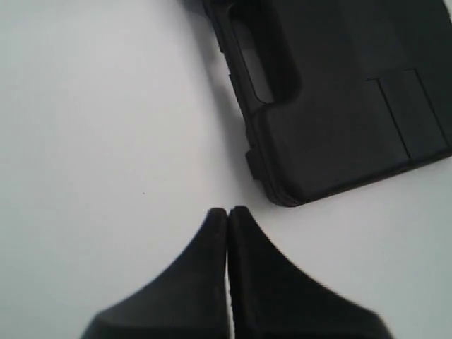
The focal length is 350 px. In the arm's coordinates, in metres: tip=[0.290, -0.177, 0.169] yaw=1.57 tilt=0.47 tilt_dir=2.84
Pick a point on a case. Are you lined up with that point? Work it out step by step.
Case: pixel (358, 70)
Spot straight below the gripper: (193, 207)
Offset right in the image ≈ 0.134 m
Offset up in the image ≈ 0.117 m
Image right, in the arm's axes = (cos(yaw), sin(yaw)) = (cos(1.57), sin(1.57)) = (0.001, 1.000)
Image up, in the arm's axes = (-sin(yaw), cos(yaw)) = (-1.000, 0.001)
Move = offset right * image right + offset up * image up = 0.134 * (0.001, 1.000) + 0.117 * (-1.000, 0.001) = (-0.117, 0.134) m
Target = tip + move = (0.290, -0.177) + (-0.117, 0.134) = (0.173, -0.043) m
Length of the move = sqrt((-0.117)^2 + 0.134^2) = 0.178 m
Lined up (within 0.02 m)? 0.178 >= 0.02, so no
